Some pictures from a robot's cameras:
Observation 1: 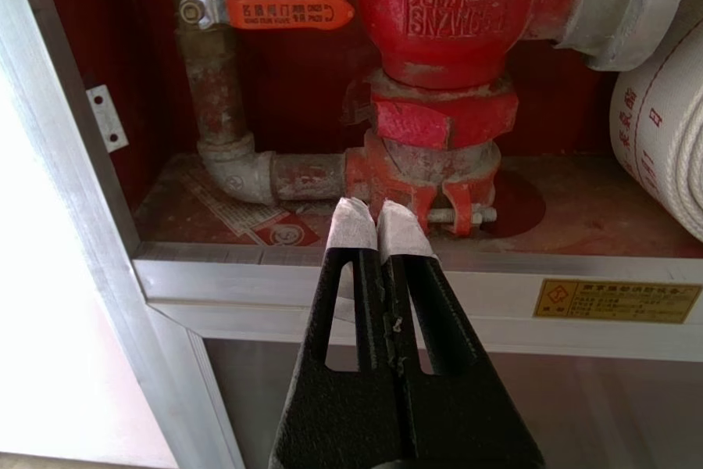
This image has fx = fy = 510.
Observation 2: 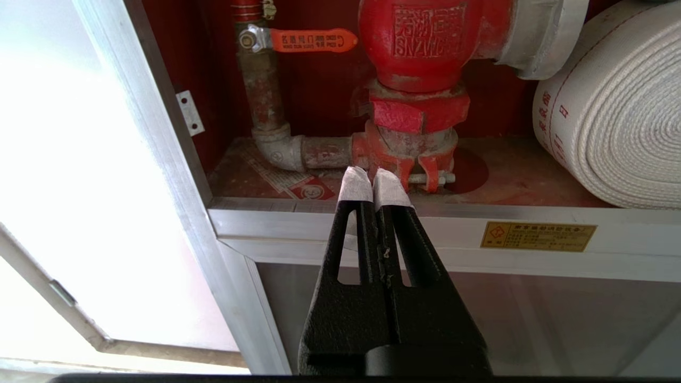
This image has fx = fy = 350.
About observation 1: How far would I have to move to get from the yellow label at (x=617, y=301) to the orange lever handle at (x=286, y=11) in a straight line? Somewhere around 0.261 metres.
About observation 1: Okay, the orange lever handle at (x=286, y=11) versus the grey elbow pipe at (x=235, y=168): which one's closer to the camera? The orange lever handle sits closer.
